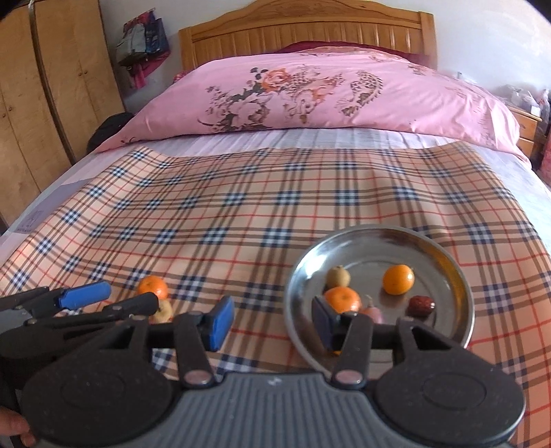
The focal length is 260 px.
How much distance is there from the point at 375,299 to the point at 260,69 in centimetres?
79.7

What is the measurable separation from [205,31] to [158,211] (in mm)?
1887

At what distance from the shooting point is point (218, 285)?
1.051ft

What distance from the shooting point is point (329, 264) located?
0.308 metres

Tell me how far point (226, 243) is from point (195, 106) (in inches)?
24.15

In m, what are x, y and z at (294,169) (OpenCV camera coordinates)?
(0.039, -0.142, 0.489)

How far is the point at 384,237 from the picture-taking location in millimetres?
309

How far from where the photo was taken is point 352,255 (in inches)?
12.33

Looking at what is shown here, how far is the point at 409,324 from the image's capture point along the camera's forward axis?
7.8cm

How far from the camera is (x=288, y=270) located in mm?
321

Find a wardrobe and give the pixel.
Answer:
(41, 103)

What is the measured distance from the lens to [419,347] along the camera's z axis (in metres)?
0.071

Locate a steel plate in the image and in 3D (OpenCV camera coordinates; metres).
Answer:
(372, 255), at (0.123, 0.016, 0.310)

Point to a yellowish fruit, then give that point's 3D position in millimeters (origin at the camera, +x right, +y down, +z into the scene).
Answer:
(338, 276), at (70, 38, 278)

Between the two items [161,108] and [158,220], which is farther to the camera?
[161,108]

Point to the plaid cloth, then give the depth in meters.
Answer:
(240, 214), 0.423 meters

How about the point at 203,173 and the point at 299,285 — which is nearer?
the point at 299,285

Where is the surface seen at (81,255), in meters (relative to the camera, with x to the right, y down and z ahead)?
(-0.388, 0.028, 0.411)

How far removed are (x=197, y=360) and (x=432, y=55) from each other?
6.832 ft

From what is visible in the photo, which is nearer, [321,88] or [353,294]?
[353,294]

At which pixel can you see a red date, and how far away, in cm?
[420,304], 23.7 cm

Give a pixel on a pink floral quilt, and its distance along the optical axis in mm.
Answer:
[327, 90], 675 mm

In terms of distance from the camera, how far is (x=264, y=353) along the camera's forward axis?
0.244 metres
